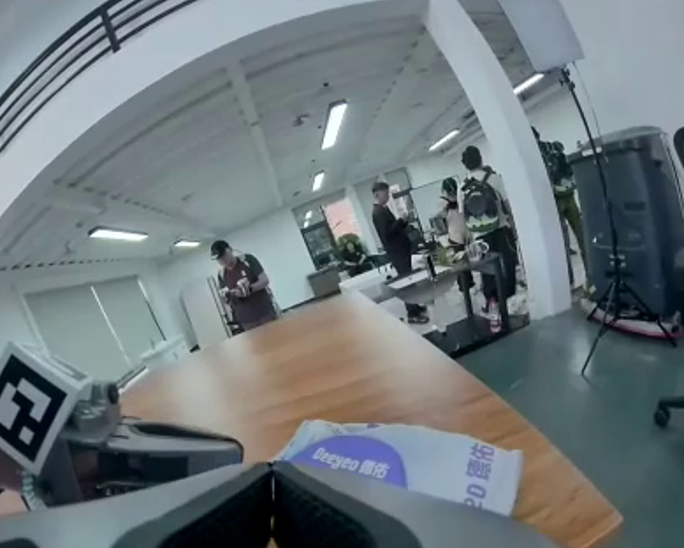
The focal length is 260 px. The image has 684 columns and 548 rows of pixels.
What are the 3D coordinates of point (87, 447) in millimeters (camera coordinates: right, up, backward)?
(-151, -101, -89)

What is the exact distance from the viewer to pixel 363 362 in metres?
0.441

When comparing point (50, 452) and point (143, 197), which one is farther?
point (143, 197)

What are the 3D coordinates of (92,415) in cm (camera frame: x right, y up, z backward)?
(-16.6, -9.1, -11.0)

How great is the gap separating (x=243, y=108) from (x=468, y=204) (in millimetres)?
2291

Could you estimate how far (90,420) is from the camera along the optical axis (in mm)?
106

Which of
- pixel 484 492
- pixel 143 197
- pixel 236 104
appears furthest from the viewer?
pixel 143 197

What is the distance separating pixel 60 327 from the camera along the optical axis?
2.793 metres

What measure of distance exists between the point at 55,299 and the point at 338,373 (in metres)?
5.368

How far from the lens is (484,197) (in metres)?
2.481

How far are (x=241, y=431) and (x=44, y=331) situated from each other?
4902 millimetres

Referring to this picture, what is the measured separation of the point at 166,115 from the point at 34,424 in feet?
9.251

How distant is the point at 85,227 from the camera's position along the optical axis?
2.739 meters

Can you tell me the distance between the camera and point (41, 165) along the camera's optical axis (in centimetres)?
118.4

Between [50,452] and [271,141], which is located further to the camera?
[271,141]

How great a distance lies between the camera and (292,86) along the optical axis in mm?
2626

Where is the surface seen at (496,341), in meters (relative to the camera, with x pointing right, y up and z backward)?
(1.123, -0.433, -1.832)

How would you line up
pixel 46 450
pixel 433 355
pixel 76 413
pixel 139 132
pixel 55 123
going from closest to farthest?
1. pixel 46 450
2. pixel 76 413
3. pixel 433 355
4. pixel 55 123
5. pixel 139 132

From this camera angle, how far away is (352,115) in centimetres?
389.6

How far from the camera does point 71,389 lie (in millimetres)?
95

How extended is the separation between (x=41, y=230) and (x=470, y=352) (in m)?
4.699

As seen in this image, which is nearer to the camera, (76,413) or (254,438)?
(76,413)

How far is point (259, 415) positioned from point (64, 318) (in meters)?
5.250
